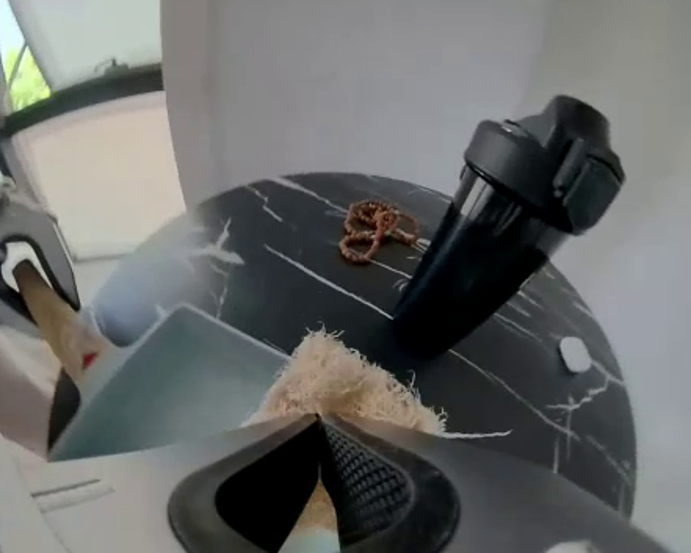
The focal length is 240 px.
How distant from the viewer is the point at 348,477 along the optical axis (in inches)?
2.89

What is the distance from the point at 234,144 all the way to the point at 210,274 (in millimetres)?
504

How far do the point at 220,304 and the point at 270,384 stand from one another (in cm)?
9.7

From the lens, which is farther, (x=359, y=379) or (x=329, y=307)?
(x=329, y=307)

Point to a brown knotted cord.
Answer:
(375, 231)

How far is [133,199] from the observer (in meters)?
0.84

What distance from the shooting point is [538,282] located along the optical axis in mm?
361

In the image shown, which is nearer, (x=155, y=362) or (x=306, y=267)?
(x=155, y=362)

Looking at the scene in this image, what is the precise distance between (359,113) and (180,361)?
0.71m

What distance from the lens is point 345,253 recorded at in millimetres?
292

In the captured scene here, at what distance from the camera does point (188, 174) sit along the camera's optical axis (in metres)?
0.56

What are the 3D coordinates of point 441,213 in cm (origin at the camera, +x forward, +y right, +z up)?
(44.6, 18.5, 12.2)

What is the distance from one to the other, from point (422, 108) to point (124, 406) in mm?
892

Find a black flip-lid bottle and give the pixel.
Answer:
(505, 234)

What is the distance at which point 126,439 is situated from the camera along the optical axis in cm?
10.3

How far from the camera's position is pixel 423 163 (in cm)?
77.9

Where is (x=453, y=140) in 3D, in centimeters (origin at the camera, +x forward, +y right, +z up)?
(73.7, 37.3, 46.5)

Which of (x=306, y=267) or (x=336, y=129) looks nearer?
(x=306, y=267)

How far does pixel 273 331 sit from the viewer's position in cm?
20.2
